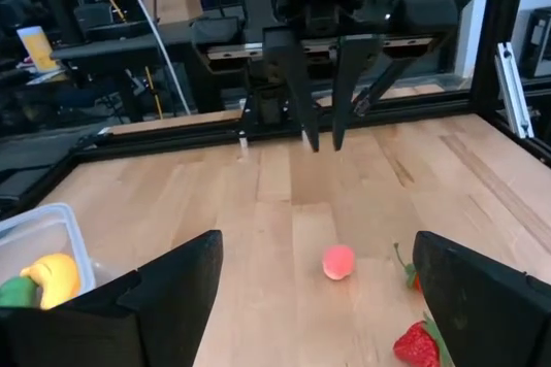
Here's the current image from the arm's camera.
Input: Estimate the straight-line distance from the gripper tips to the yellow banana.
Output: 11.8 in
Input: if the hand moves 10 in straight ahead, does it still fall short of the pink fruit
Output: no
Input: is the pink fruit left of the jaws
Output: no
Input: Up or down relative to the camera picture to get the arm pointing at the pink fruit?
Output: down
